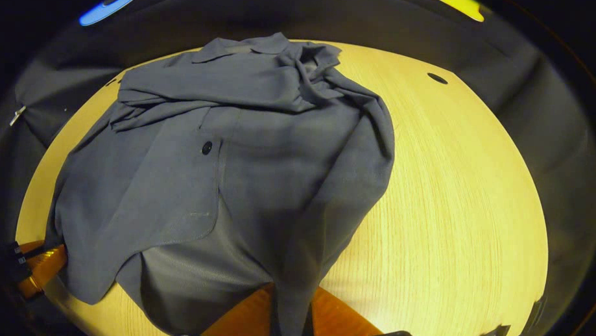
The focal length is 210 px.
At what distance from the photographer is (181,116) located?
0.755 ft

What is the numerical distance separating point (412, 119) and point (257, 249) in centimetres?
27.0

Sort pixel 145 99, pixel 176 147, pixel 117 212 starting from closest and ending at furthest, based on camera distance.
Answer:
pixel 117 212, pixel 176 147, pixel 145 99

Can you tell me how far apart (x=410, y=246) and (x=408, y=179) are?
0.077 meters

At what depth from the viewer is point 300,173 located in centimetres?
17.9

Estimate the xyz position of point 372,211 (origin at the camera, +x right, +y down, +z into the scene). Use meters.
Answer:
(0.064, 0.040, 0.166)

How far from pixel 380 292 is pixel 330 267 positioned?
0.047m

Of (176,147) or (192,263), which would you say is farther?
(176,147)

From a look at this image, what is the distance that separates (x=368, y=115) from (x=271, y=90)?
12.0cm

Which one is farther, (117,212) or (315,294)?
(117,212)

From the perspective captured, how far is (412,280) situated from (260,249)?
0.420 ft

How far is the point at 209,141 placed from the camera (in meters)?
0.201

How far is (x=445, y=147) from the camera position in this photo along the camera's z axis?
0.225 meters

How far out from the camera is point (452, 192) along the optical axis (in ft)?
0.598

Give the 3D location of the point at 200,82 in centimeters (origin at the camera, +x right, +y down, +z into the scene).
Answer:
(-13.8, -14.7, 25.7)

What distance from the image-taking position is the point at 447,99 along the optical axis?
315mm

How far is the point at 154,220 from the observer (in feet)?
0.468

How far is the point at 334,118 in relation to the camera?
0.229 metres

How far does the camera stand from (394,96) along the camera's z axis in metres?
0.293

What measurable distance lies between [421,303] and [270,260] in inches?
5.25

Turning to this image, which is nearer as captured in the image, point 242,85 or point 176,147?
point 176,147

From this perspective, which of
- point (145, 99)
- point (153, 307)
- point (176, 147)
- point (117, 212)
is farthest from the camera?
point (145, 99)

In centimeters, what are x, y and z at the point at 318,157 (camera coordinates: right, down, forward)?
(1.9, -1.1, 19.1)
